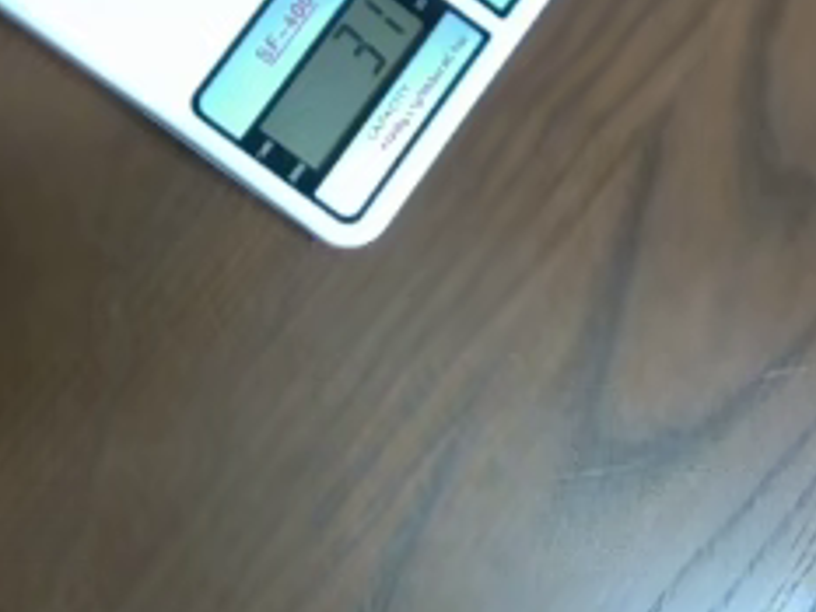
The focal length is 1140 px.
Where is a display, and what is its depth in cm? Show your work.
Pixel: (355, 61)
Opposite edges: (288, 147), (398, 2)
Apparent size = √((398 − 288)² + (147 − 2)²) = 182 px
Real size ≈ 5.1 cm
Distance from the camera = focal length × real size ÷ apparent size = 1140 × 5.1 ÷ 182 = 31.9 cm
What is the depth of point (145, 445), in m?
0.32
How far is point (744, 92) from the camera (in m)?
0.33
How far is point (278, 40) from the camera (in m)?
0.31
